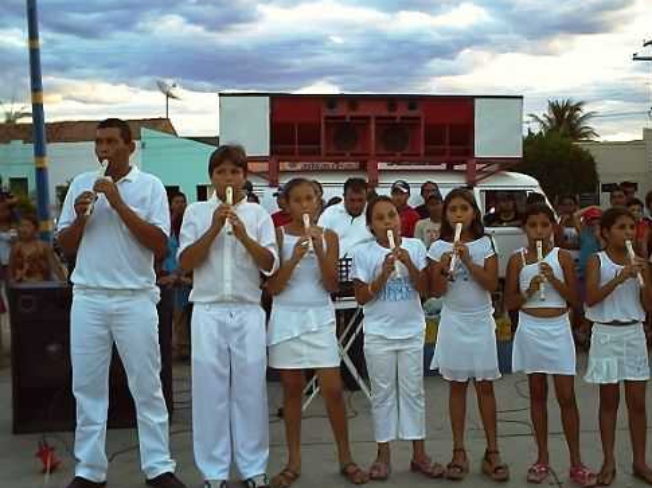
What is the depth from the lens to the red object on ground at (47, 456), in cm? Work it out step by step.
Edge pixels: (41, 440), (52, 472)
Actual span across the line of sight: about 20.1 cm
Span in the image = sqrt((52 - 41)^2 + (472 - 440)^2) = 34 px
Focal length: about 880 px
Distance from the camera = focal length * actual span / span in the image = 880 * 20.1 / 34 = 520.2 cm
